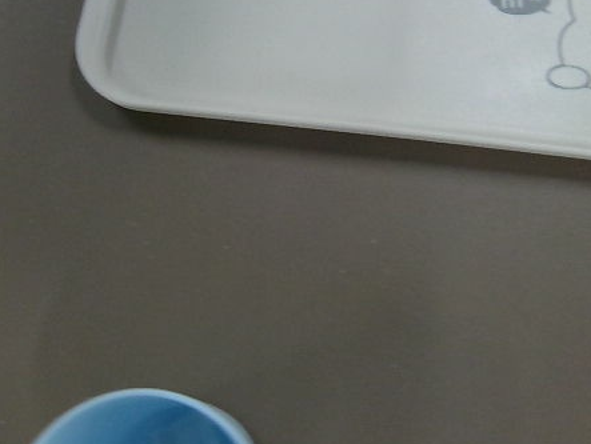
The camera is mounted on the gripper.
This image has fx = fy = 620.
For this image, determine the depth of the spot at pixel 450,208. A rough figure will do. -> 27 cm.
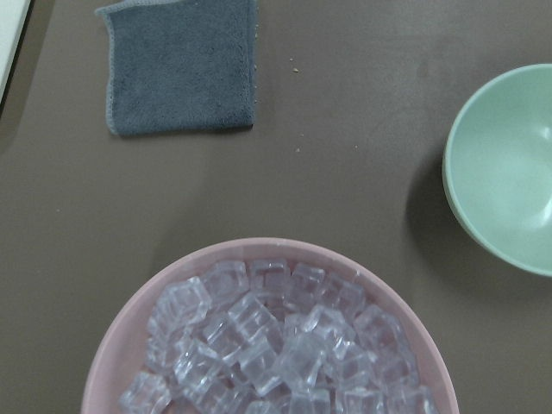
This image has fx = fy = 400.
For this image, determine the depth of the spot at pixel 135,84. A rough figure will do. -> 34 cm.
